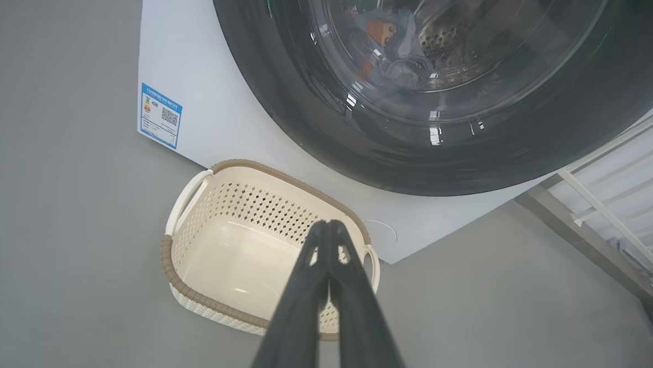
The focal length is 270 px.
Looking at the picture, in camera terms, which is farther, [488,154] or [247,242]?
[247,242]

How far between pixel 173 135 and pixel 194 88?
0.374ft

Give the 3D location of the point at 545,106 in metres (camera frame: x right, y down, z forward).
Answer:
(0.244, -0.086, 0.285)

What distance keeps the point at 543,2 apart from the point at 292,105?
0.932 feet

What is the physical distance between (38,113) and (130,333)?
1.218 ft

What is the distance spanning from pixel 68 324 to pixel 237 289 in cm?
20.7

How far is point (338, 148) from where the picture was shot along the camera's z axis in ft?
1.16

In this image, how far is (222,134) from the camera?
43.6cm

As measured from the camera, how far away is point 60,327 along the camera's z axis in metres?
0.31

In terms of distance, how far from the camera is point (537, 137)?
29.5 cm

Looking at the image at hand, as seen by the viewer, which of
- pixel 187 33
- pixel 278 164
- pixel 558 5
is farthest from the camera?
pixel 278 164

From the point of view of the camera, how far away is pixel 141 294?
14.58 inches

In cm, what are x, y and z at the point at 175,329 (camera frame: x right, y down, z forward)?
(-20.2, 19.6, 36.9)

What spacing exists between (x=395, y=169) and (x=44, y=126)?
1.760ft

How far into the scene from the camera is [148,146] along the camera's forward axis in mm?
487

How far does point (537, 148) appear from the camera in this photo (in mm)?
298

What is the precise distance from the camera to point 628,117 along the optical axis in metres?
0.25

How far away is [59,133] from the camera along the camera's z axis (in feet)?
1.37

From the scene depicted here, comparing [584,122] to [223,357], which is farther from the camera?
[223,357]

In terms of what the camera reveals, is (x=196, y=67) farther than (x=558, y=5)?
Yes

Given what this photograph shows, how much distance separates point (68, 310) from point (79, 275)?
0.04 meters

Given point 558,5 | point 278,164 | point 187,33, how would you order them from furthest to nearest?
point 278,164, point 187,33, point 558,5

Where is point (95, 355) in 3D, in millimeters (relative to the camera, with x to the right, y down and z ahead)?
(-270, 201, 314)
